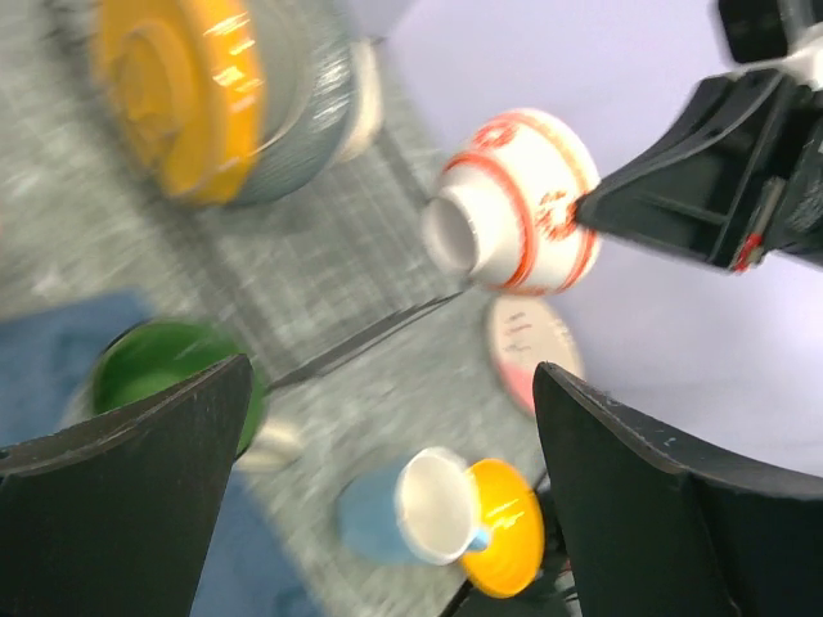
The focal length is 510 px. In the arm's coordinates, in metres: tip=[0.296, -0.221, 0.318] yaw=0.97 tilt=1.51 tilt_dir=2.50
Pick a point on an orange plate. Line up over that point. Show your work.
Orange plate: pixel (502, 571)
Spot straight below the gripper: (128, 529)
Gap right in the picture ≈ 0.338 m
Gap up in the picture ≈ 0.005 m, ignoring height (the point only appears below the landing spot because of the viewpoint)
Picture right, in the arm's axes = (cos(yaw), sin(yaw)) = (cos(0.97), sin(0.97)) = (0.565, 0.825)
Picture up, in the arm's axes = (-sin(yaw), cos(yaw)) = (-0.825, 0.565)
Move = gap right × picture right + gap up × picture up = 0.338 × (0.565, 0.825) + 0.005 × (-0.825, 0.565) = (0.187, 0.282) m
Target = tip + move = (0.296, -0.221) + (0.187, 0.282) = (0.483, 0.061) m
Distance to move = √(0.187² + 0.282²) = 0.338 m
Already lined up (within 0.02 m)? 0.338 ≥ 0.02, so no
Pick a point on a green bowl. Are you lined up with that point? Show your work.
Green bowl: pixel (158, 354)
Spot straight below the gripper: (128, 529)
Gap right in the picture ≈ -0.030 m, ignoring height (the point only appears right of the landing spot because of the viewpoint)
Gap up in the picture ≈ 0.092 m
Picture right, in the arm's axes = (cos(yaw), sin(yaw)) = (cos(0.97), sin(0.97)) = (0.565, 0.825)
Picture up, in the arm's axes = (-sin(yaw), cos(yaw)) = (-0.825, 0.565)
Move = gap right × picture right + gap up × picture up = -0.030 × (0.565, 0.825) + 0.092 × (-0.825, 0.565) = (-0.093, 0.027) m
Target = tip + move = (0.296, -0.221) + (-0.093, 0.027) = (0.203, -0.194) m
Distance to move = √((-0.093)² + 0.027²) = 0.097 m
Lined up (within 0.02 m)? 0.097 ≥ 0.02, so no
